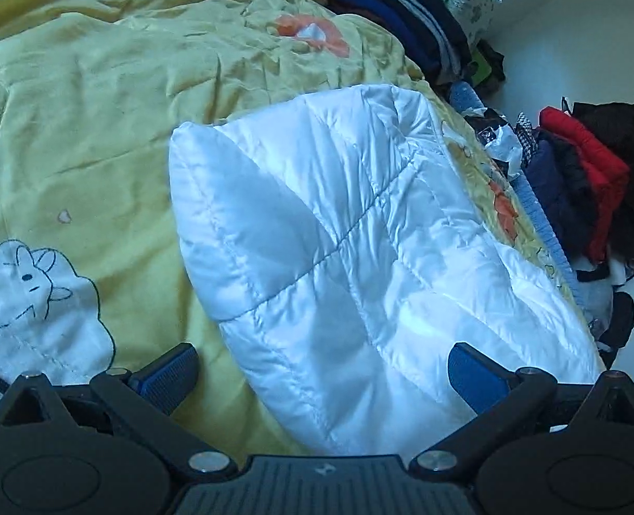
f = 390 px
Find the difference in distance from the camera, pixel (361, 73) versus pixel (72, 318). I need it in centimetres. No need to be exact. Leave out the unit.
26
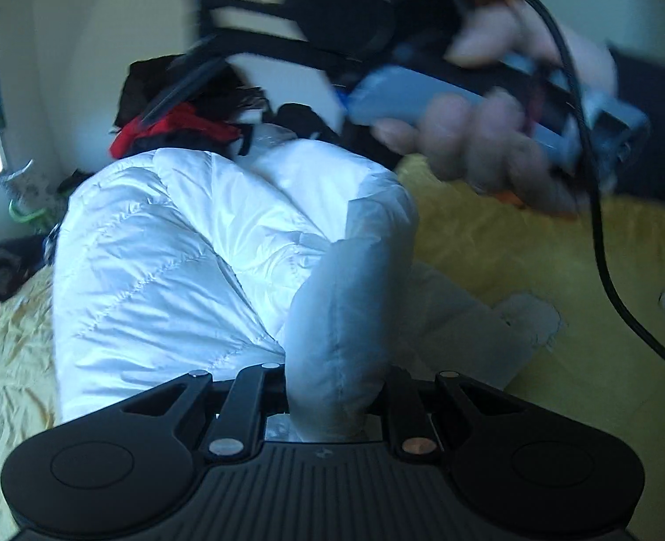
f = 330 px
Find the difference in distance from the camera, the yellow bedcover @ (525, 243) versus pixel (432, 88). I need it in centimetres. No need to be exact. Leave out the unit.
21
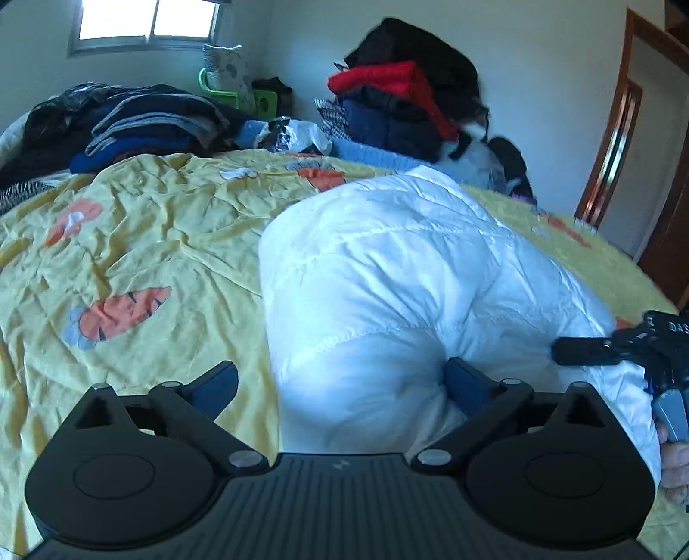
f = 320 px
Find the difference in distance from the camera, pixel (271, 51) versus pixel (551, 199). I need it in centimetres. No need to be exact. Leave out the unit.
34
